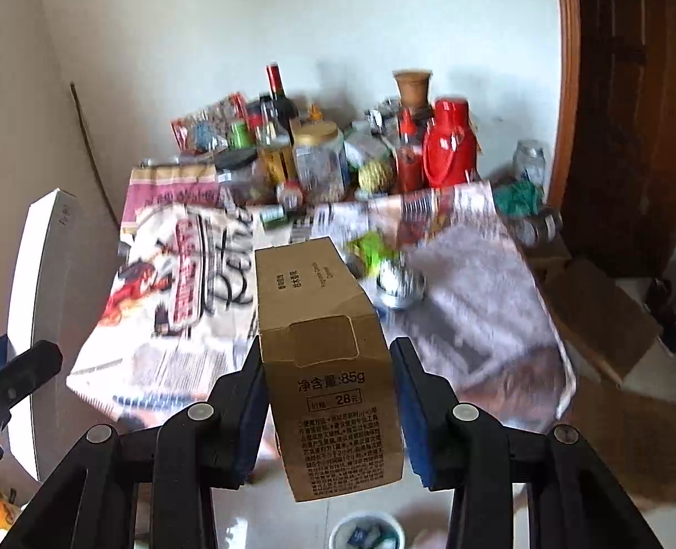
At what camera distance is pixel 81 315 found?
0.896 m

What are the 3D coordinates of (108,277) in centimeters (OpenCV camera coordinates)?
(-82.5, 1.8, 104.3)

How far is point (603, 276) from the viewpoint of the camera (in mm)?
762

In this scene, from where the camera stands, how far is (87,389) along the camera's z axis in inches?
17.51

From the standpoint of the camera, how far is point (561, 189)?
3.146ft

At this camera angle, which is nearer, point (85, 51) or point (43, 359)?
point (43, 359)

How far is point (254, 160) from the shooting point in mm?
630

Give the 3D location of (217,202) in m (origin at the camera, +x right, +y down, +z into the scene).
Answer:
(-0.262, -0.157, 0.707)

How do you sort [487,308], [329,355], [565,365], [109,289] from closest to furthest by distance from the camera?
[329,355], [565,365], [487,308], [109,289]

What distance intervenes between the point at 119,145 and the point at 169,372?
895mm

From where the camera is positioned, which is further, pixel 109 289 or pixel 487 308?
pixel 109 289

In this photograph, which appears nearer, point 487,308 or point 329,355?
point 329,355

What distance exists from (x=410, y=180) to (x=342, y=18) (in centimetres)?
46.9

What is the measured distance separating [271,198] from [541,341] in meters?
0.575

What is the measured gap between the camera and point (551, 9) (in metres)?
0.582

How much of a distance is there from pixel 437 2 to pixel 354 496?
140.2cm

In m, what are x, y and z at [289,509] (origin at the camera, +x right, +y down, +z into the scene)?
(-0.144, 0.740, 0.894)

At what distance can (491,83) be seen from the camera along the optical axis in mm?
776

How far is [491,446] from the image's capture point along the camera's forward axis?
0.205 feet

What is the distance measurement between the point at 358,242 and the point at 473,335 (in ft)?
0.810

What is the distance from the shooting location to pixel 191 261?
2.070 feet

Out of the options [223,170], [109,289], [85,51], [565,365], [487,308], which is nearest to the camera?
[565,365]

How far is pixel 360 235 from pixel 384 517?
696 millimetres
